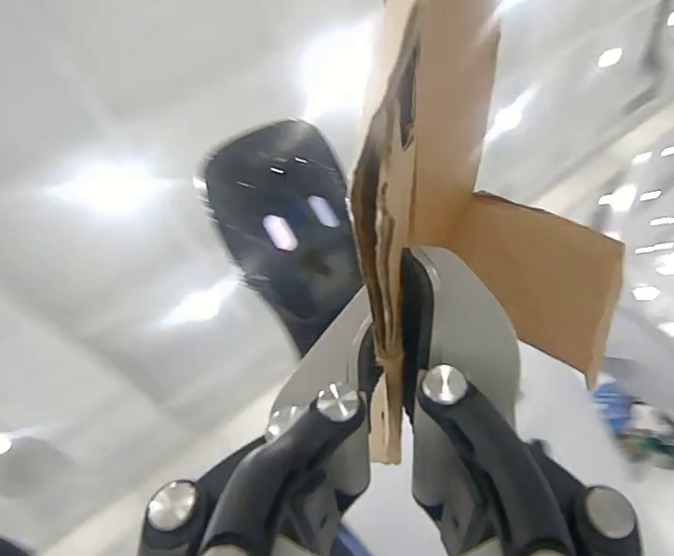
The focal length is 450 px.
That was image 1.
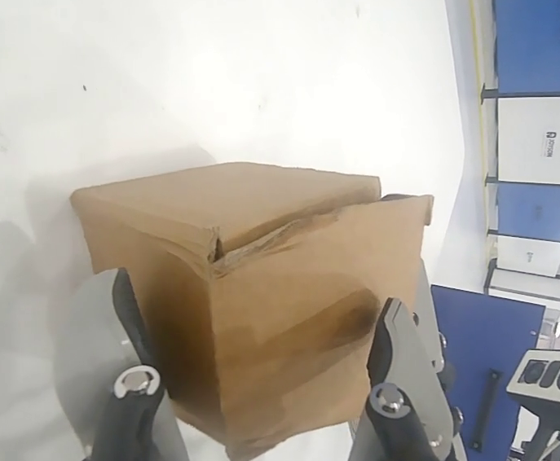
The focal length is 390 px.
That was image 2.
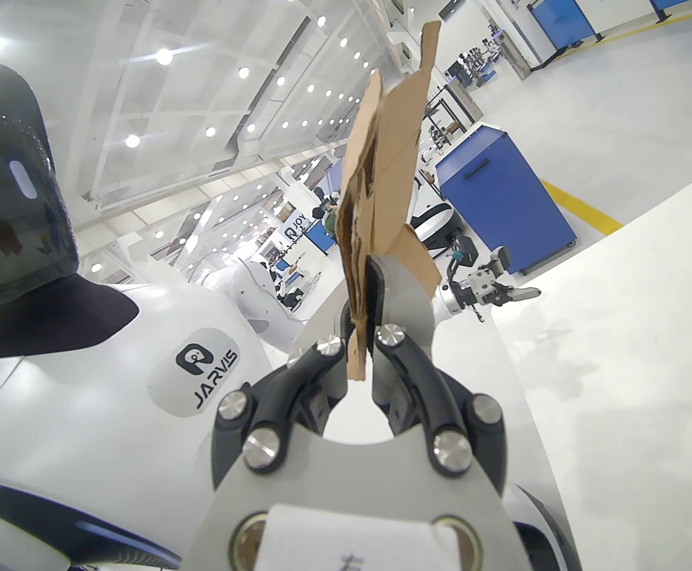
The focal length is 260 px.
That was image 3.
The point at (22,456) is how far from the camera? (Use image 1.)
around 406 cm
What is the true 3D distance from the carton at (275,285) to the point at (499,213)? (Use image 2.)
around 540 cm
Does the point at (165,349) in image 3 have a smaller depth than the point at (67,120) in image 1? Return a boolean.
true
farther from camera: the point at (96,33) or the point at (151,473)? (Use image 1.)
the point at (151,473)
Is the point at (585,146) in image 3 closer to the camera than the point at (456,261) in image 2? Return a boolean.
true
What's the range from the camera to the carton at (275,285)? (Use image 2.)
around 10 cm
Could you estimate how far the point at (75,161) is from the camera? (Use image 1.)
around 313 cm
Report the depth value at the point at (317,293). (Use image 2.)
around 11 cm
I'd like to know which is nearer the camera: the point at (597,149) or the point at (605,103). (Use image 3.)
the point at (597,149)
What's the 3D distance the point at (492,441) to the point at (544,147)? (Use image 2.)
around 410 cm
